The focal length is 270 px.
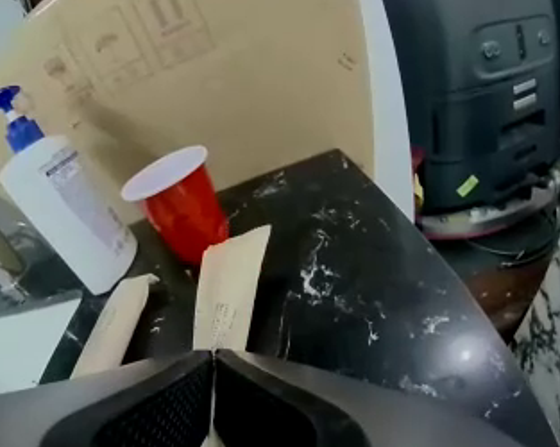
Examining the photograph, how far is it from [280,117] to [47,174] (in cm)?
21.8

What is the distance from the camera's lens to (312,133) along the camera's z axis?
0.918 ft

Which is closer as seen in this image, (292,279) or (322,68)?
(292,279)

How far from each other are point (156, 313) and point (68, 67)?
236mm

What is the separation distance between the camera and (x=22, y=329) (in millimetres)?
215

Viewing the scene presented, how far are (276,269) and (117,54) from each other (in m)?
0.227

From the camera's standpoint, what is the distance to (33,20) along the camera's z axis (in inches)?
5.51

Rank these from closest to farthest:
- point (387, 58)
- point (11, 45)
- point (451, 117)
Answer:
point (11, 45) → point (387, 58) → point (451, 117)

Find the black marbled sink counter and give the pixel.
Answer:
(369,278)

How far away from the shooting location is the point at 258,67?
0.732 feet

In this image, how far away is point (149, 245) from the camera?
24.5 cm

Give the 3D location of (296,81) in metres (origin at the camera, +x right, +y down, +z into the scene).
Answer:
(0.019, -0.134, 0.239)

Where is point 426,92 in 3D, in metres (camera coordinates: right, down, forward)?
(0.364, -0.308, 0.593)

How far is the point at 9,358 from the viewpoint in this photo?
185 mm

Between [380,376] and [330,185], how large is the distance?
161mm

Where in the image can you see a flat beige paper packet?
(231,274)

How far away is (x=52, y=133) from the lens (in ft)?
0.704

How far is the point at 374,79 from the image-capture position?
0.441 meters

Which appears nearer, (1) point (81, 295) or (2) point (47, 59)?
(2) point (47, 59)

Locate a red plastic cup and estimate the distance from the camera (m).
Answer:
(181, 204), 0.177 m
